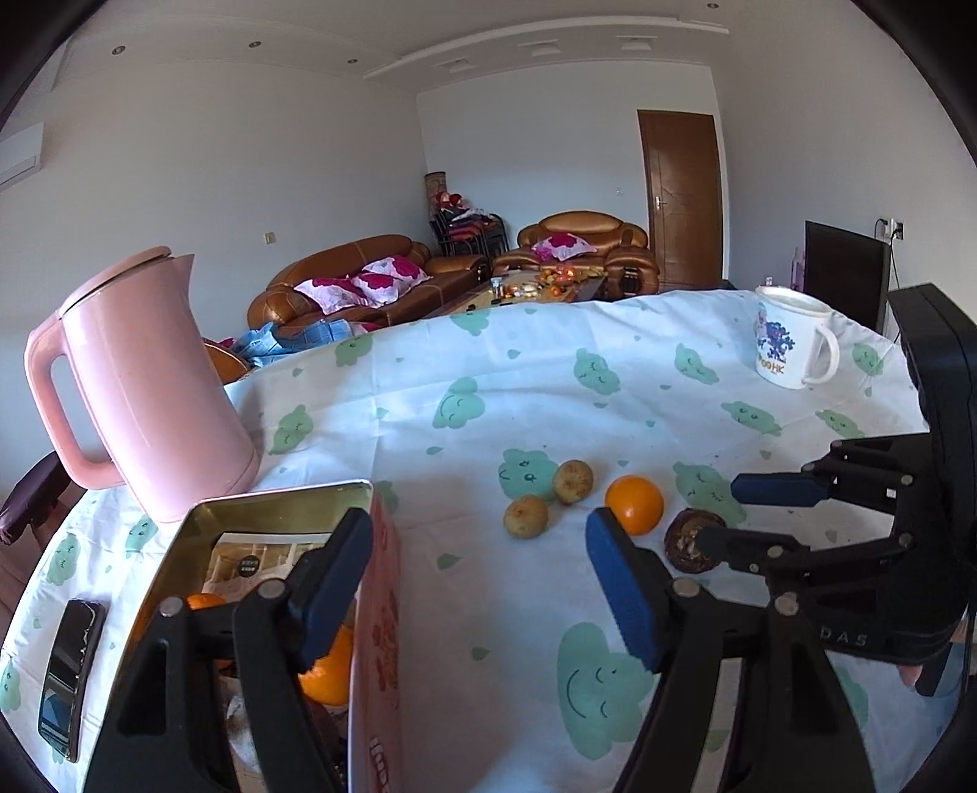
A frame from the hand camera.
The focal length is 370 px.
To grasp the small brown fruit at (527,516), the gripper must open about 25mm.
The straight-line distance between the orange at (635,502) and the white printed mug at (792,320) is 284mm.
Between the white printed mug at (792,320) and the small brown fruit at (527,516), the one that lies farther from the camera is the white printed mug.
